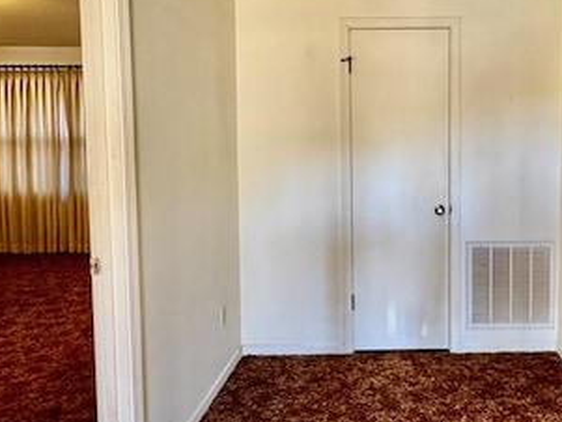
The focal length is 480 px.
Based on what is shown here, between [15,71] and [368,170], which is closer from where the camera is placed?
[368,170]

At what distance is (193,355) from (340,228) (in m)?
1.06

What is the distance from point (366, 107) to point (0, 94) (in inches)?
183

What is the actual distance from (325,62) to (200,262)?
132 centimetres

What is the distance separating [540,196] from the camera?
8.71 feet

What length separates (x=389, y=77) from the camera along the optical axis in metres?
2.77

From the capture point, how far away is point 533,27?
2.51 m

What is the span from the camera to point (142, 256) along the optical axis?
75.8 inches

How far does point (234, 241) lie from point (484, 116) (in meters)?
1.65

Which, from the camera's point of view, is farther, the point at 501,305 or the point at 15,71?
the point at 15,71

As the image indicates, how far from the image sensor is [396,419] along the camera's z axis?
2.32 m

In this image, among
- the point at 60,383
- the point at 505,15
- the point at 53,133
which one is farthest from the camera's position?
the point at 53,133

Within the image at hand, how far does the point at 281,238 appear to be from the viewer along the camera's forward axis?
3.05 metres

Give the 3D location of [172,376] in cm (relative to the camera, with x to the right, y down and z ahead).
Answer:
(-40, 67, 223)

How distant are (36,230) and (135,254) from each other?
15.5 feet

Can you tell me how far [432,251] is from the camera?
287 cm

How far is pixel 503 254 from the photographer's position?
2756 millimetres

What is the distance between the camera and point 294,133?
292 cm

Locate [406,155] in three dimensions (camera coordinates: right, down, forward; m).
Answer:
(0.77, -0.34, 2.81)

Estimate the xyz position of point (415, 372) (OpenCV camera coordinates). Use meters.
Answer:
(0.78, 0.91, 2.72)

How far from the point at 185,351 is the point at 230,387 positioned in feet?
1.93

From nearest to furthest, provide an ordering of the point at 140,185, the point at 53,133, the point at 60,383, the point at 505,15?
the point at 140,185 < the point at 505,15 < the point at 60,383 < the point at 53,133

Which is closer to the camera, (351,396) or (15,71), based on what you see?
(351,396)
